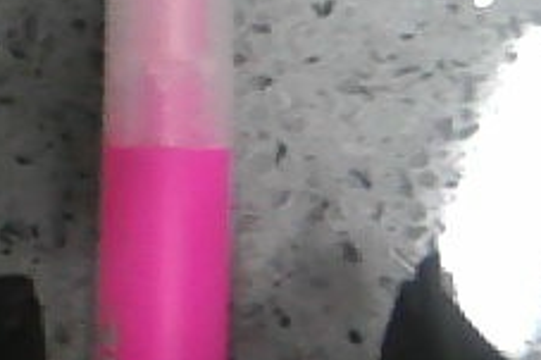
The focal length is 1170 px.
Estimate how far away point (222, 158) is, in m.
0.14
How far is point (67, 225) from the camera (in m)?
0.14
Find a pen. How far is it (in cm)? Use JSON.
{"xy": [163, 241], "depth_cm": 13.2}
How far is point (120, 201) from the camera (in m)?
0.13
